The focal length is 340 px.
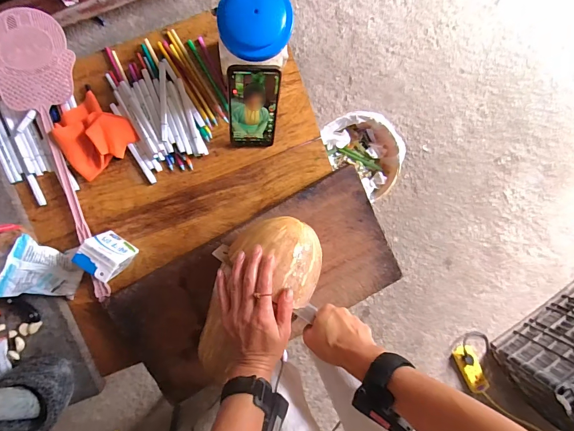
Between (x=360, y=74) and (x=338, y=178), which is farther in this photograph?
(x=360, y=74)

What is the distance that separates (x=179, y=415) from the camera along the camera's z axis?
1.056 meters

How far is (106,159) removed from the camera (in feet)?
1.893

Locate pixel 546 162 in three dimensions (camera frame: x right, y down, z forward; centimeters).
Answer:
(97.3, -20.2, 138.9)

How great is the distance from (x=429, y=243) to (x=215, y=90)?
1.012 meters

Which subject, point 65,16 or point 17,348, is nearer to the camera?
point 17,348

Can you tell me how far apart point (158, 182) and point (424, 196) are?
993 mm

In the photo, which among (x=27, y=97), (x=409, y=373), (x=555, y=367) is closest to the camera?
(x=409, y=373)

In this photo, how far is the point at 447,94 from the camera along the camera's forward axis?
1.268m

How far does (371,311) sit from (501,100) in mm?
902

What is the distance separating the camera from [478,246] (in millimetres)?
1347

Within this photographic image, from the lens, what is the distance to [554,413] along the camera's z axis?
1.306 metres

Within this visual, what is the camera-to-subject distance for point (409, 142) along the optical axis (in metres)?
1.257

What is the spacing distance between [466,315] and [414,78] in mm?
897

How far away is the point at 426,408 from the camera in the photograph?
34.3cm

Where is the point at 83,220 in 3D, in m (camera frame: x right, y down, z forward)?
(-0.371, 0.009, 0.584)

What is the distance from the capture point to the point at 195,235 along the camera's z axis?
2.070ft

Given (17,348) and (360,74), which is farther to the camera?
(360,74)

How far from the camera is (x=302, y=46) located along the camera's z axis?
1179mm

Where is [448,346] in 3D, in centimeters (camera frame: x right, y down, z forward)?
(61.3, 50.4, 137.1)

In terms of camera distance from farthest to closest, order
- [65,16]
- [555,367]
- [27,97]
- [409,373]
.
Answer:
[555,367]
[65,16]
[27,97]
[409,373]

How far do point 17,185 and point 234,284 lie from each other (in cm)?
45.1

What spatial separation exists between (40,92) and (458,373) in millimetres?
1586
